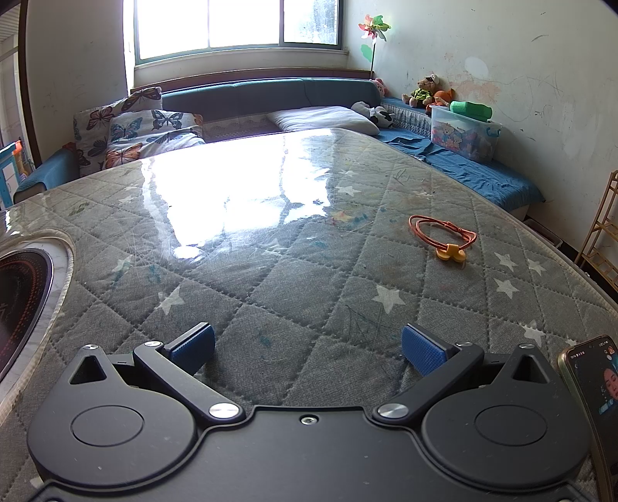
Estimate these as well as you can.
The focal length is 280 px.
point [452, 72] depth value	1.7 m
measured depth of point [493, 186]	1.3 m
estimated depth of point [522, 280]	0.2 m
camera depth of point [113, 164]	1.2 m
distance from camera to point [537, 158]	1.4 m
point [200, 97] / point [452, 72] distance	1.9 m
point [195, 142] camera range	1.4 m
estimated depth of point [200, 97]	1.6 m
